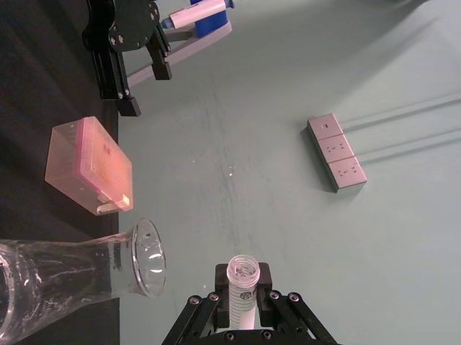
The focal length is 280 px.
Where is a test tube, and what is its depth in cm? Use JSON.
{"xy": [243, 283], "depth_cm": 14.3}
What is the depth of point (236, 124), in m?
0.96
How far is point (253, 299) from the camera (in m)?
0.15
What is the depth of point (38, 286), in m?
0.15
